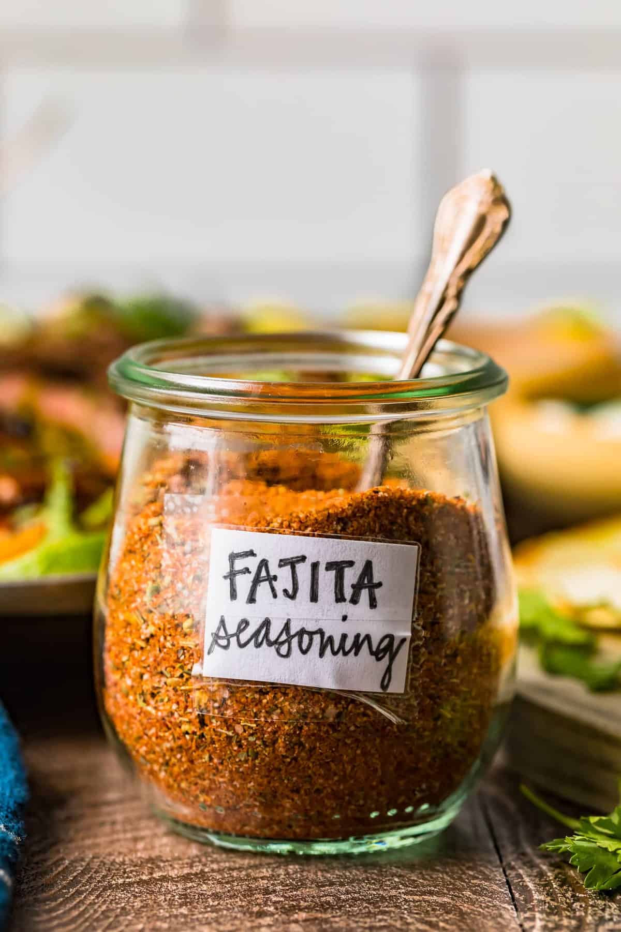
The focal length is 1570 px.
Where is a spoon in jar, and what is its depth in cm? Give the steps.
Location: (444, 286)
Edges: (360, 490), (489, 172)
Size in the image = √((489 - 360)² + (490 - 172)²) = 343 px
Real size ≈ 5.9 cm
Distance from the camera = focal length × real size / size in the image = 1570 × 5.9 / 343 = 27.0 cm
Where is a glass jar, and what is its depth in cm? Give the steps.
Location: (307, 589)
Edges: (300, 335), (311, 850)
Size in the image = √((311 - 300)² + (850 - 335)²) = 515 px
Real size ≈ 8.3 cm
Distance from the camera = focal length × real size / size in the image = 1570 × 8.3 / 515 = 25.3 cm
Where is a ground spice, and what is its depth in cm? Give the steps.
Location: (296, 724)
Edges: (112, 579), (483, 738)
Size in the image = √((483 - 112)² + (738 - 579)²) = 404 px
Real size ≈ 6.5 cm
Distance from the camera = focal length × real size / size in the image = 1570 × 6.5 / 404 = 25.3 cm
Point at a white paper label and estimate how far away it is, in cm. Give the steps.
Location: (310, 610)
Edges: (208, 600), (411, 619)
Size in the image = √((411 - 208)² + (619 - 600)²) = 204 px
Real size ≈ 3.2 cm
Distance from the camera = focal length × real size / size in the image = 1570 × 3.2 / 204 = 24.6 cm
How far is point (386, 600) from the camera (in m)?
0.25
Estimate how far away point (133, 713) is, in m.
0.26
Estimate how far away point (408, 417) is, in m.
0.25
